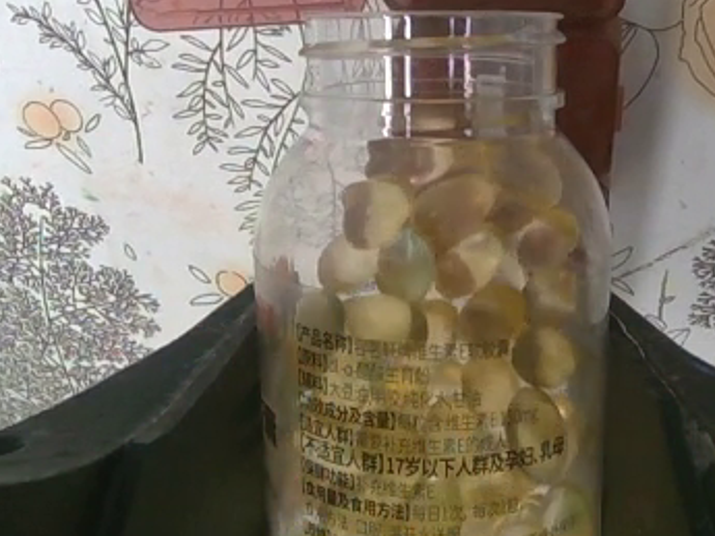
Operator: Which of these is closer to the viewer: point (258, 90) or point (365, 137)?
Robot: point (365, 137)
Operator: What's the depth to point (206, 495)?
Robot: 9.8 cm
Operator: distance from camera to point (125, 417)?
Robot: 8.7 cm
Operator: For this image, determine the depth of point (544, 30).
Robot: 10.2 cm
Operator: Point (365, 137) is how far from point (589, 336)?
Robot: 4.0 cm
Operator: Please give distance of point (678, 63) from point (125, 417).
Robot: 11.3 cm
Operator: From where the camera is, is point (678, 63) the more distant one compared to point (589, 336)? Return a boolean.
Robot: true
